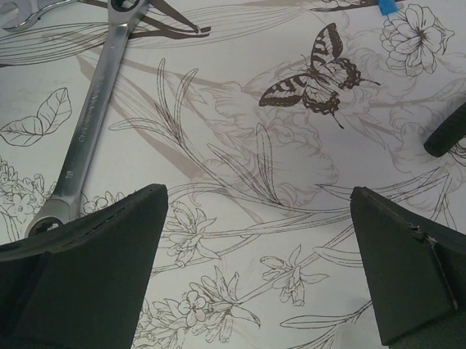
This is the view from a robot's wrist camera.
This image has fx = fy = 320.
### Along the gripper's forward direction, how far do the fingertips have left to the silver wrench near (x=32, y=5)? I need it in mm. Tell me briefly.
Around 203 mm forward.

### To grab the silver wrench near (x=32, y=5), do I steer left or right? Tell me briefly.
Left, no doubt.

